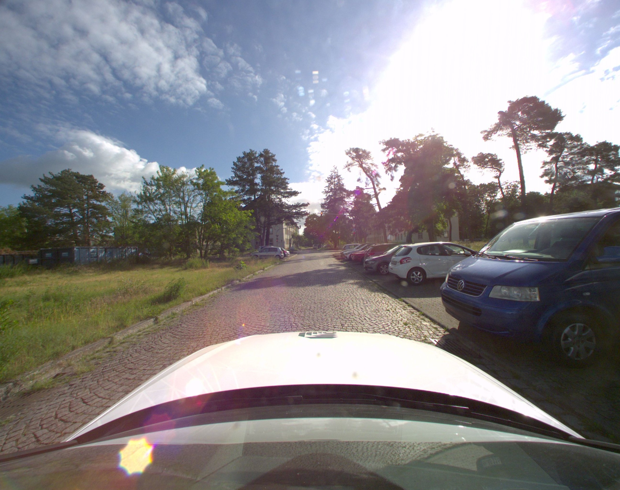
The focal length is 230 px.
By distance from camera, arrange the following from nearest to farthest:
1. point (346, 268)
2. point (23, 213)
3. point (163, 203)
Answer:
point (346, 268), point (163, 203), point (23, 213)

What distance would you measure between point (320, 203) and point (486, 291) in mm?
68418

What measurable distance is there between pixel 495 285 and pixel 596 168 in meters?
60.7

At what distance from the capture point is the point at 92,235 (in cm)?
4801

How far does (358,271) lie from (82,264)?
19.4m

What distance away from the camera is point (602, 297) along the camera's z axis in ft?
9.20

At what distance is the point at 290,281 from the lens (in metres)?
9.69

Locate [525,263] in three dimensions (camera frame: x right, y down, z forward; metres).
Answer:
(2.89, 0.27, 3.17)

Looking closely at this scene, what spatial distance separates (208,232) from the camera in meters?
25.8

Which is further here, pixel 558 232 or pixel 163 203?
pixel 163 203

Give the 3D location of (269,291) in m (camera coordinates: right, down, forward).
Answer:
(-1.52, 1.60, 7.82)

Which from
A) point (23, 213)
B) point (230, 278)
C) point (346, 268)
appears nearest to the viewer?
point (230, 278)

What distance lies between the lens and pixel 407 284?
8.48m

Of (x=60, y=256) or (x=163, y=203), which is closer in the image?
(x=60, y=256)

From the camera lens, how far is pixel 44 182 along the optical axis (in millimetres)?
44469

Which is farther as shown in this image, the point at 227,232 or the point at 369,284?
the point at 227,232

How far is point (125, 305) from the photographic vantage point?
19.0 feet

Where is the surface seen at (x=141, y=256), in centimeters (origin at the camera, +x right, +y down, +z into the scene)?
(-1625, 121, 2179)

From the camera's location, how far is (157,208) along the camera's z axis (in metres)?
24.0

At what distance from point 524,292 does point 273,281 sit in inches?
334

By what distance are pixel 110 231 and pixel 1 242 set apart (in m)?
21.8

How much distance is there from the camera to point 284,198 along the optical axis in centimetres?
4978

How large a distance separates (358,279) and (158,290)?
24.5 ft
